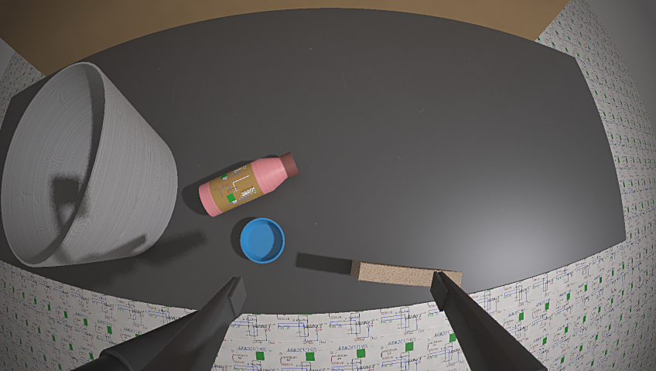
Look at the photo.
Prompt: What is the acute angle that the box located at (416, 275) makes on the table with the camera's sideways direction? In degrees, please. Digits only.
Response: 9

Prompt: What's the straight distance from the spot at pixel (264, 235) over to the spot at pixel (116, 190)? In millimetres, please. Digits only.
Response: 188

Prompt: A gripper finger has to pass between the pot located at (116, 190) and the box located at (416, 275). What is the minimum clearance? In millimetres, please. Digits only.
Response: 251

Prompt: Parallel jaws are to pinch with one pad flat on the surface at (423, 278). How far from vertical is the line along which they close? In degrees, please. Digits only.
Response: 0

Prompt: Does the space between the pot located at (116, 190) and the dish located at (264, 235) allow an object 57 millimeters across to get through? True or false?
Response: true

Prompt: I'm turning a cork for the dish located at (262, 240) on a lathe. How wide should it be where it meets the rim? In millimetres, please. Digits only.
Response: 52

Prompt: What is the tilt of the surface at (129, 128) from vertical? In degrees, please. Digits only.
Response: 4

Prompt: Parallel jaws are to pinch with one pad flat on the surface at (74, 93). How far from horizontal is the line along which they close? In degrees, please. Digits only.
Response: 4

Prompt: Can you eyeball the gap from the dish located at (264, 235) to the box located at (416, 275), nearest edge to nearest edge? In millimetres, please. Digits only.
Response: 87

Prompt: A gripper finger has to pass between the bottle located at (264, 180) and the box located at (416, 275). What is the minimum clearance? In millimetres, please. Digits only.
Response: 127

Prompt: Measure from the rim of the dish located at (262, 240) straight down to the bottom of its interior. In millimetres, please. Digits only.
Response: 13

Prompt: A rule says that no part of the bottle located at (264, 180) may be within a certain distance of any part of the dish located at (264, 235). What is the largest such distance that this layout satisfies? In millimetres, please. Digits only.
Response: 24

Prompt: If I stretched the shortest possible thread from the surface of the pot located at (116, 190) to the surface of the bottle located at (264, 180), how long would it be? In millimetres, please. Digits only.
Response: 50

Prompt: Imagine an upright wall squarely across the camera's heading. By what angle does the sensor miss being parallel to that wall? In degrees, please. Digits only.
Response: 76

